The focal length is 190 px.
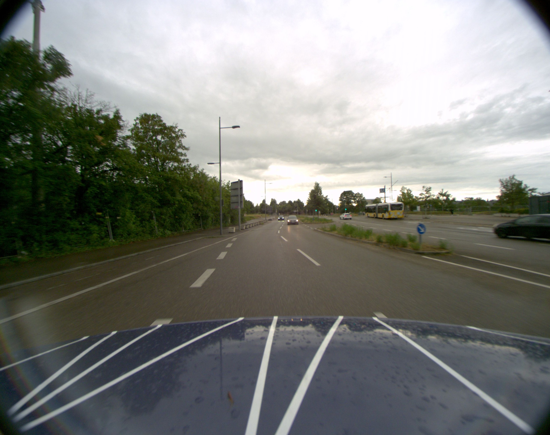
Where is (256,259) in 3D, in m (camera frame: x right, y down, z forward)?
(-0.78, 1.55, 7.52)

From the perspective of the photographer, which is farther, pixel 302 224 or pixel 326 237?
pixel 302 224

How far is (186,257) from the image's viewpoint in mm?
8346

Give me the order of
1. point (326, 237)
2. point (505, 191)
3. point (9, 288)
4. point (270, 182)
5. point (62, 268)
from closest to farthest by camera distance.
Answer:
1. point (9, 288)
2. point (62, 268)
3. point (326, 237)
4. point (505, 191)
5. point (270, 182)

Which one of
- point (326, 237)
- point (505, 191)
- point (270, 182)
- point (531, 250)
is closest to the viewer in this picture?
point (531, 250)

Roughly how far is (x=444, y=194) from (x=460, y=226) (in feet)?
128

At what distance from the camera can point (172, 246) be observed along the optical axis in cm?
1077

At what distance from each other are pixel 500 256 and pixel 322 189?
2867cm

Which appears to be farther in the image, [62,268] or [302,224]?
[302,224]

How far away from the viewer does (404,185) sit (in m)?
40.5

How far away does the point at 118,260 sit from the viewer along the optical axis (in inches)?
291

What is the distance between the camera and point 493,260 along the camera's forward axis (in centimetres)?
648

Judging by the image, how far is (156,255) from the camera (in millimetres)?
8836

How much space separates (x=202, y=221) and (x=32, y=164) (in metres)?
14.6

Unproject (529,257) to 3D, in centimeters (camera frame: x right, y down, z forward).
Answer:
(909, 137, 694)

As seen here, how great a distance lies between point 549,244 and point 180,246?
20101 mm

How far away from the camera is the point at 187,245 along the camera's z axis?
38.4ft

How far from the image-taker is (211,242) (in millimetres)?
12742

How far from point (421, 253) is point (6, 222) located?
14281 mm

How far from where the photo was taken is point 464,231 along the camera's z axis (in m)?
17.3

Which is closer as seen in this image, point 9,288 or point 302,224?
point 9,288

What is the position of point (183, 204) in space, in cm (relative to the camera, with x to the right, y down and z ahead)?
(-761, -122, 1585)

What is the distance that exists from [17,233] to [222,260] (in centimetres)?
703
